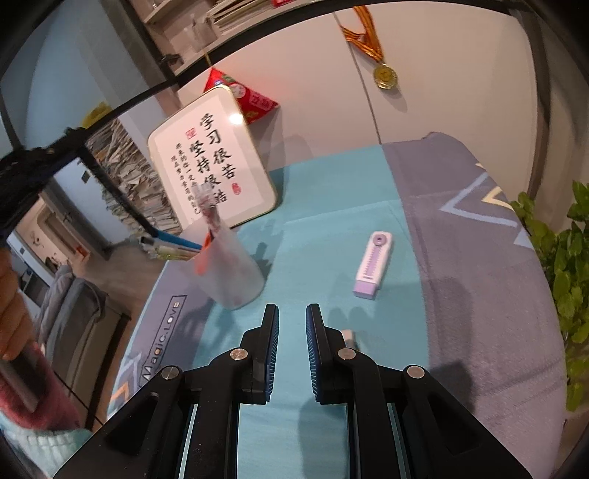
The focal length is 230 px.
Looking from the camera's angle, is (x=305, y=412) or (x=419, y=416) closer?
(x=419, y=416)

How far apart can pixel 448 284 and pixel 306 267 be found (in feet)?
0.525

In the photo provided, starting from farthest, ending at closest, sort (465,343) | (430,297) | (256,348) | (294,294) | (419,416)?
(294,294), (430,297), (465,343), (256,348), (419,416)

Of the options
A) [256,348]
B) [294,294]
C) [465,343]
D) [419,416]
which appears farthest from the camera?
[294,294]

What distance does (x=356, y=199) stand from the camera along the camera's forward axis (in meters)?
0.307

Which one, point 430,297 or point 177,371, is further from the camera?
point 430,297

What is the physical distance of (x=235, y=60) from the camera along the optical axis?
42.3 centimetres

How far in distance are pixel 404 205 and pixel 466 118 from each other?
44.6cm

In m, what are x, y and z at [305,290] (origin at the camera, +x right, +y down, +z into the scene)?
(0.014, 0.042, 0.245)

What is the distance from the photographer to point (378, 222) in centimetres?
26.4

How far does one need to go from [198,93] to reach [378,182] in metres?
0.586

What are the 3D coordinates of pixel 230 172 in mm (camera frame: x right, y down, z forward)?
(-103, -131, 349)

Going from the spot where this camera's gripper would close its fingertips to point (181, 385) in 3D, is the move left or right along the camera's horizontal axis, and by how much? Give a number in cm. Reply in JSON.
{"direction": "left", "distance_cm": 3.8}

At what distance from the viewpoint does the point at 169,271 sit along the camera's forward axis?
38.6 cm

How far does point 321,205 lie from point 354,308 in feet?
0.567

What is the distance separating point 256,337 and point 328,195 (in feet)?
0.936

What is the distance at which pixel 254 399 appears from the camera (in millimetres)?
64

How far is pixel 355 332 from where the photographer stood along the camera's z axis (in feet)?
0.626

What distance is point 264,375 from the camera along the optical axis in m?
0.070

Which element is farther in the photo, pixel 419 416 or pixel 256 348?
pixel 256 348

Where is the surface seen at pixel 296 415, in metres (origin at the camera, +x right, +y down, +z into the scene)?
(0.003, 0.140, 0.157)

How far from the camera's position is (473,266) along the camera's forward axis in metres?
0.174

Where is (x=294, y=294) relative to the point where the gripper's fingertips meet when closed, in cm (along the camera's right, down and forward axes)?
(0.1, 1.1, 11.8)

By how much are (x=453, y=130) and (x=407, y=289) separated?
535 mm

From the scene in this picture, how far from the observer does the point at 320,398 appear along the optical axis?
0.064 m

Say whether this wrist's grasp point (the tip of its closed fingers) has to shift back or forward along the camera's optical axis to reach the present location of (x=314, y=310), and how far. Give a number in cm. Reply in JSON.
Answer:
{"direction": "back", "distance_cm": 2.0}

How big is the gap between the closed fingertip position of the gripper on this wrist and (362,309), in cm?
10.0
